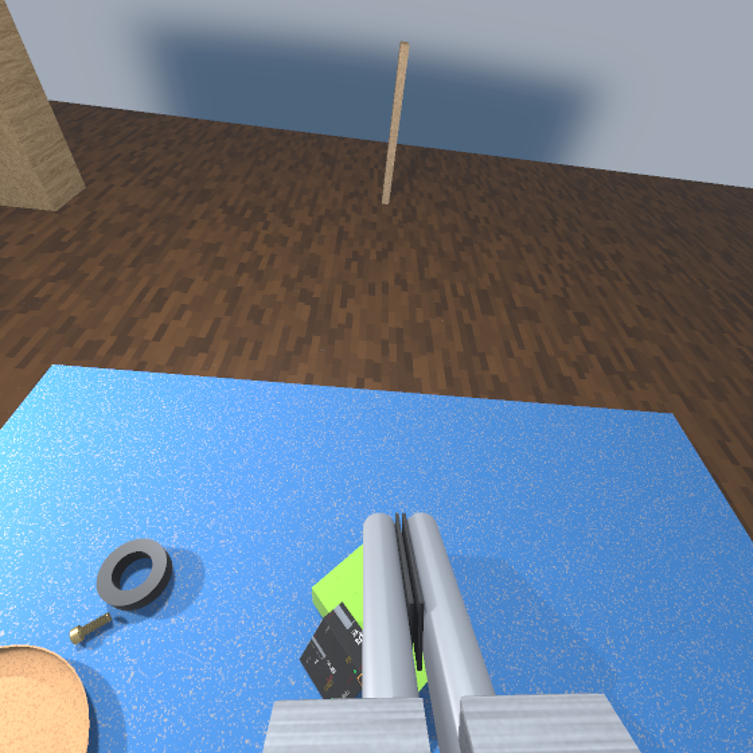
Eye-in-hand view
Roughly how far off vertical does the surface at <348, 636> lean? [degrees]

73 deg

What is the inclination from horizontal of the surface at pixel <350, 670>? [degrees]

72 deg

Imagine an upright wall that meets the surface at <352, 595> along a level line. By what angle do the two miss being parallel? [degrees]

90 deg

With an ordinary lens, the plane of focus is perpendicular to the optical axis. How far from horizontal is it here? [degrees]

42 deg

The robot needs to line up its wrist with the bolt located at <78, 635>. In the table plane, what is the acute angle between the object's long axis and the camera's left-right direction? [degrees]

35 deg

